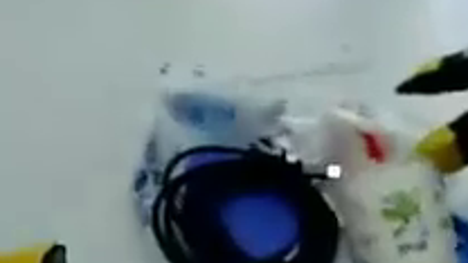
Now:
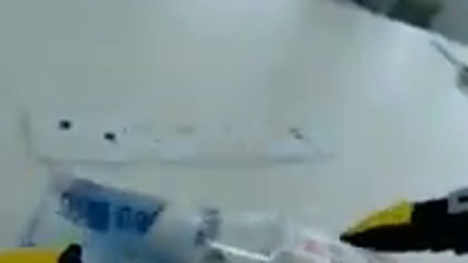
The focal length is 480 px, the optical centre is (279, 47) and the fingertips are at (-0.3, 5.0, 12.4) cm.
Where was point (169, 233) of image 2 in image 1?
[250, 117]
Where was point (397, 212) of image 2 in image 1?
[430, 64]
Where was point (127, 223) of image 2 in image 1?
[219, 117]
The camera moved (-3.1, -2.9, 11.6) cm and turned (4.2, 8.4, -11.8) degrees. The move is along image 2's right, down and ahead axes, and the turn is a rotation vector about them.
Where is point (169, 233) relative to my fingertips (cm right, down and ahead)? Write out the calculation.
Same point in image 1: (250, 117)
Lens distortion: too large to triangulate
Depth by eye ≈ 23.4 cm
Right of the camera ≈ -5.7 cm
Down from the camera ≈ 9.7 cm
From the fingertips = (right, down, depth) − fingertips = (-5.7, 9.7, 23.4) − (-0.3, 5.0, 12.4) = (-5.4, 4.7, 11.0) cm
Would closing now pinch that exact spot? no
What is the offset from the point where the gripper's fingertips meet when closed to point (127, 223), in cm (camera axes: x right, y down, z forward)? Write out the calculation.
Same point in image 1: (219, 117)
Lens distortion: too large to triangulate
Depth by eye ≈ 23.5 cm
Right of the camera ≈ -8.1 cm
Down from the camera ≈ 9.4 cm
From the fingertips = (right, down, depth) − fingertips = (-8.1, 9.4, 23.5) − (-0.3, 5.0, 12.4) = (-7.8, 4.4, 11.1) cm
Would closing now pinch that exact spot? no
